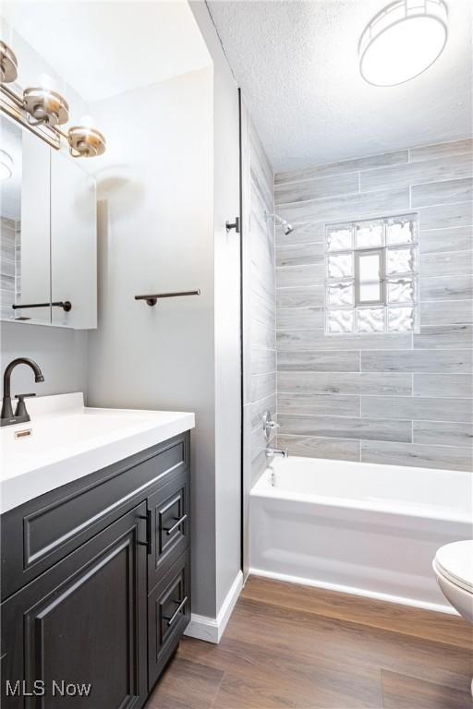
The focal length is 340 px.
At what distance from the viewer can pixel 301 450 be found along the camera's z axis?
8.43 feet

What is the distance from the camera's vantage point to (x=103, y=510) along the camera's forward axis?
87 centimetres

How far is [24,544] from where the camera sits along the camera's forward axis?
650mm

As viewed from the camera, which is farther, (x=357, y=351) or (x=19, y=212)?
(x=357, y=351)

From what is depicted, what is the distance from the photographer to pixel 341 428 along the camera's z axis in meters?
2.50

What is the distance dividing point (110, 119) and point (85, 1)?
16.3 inches

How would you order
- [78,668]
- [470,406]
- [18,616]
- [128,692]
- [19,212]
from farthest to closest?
[470,406] > [19,212] > [128,692] > [78,668] > [18,616]

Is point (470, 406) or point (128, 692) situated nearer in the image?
point (128, 692)

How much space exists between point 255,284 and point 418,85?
1.37 metres

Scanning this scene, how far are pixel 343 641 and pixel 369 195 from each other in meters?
2.65

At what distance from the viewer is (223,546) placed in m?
1.50

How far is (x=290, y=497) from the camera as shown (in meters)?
1.86

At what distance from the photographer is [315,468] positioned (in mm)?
2480

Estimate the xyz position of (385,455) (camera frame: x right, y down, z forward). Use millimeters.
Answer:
(1067, 723, 2410)

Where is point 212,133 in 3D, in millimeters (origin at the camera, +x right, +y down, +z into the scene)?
(-99, -934, 1422)

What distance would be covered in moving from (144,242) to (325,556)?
1.83 metres

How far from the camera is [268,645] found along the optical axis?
139 cm

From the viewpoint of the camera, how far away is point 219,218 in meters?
1.49

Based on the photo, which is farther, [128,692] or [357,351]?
[357,351]

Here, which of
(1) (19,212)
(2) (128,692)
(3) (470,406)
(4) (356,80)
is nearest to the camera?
(2) (128,692)

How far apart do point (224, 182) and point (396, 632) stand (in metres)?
2.16

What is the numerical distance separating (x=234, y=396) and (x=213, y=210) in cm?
86

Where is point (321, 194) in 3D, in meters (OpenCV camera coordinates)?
(0.65, -1.22, 2.56)
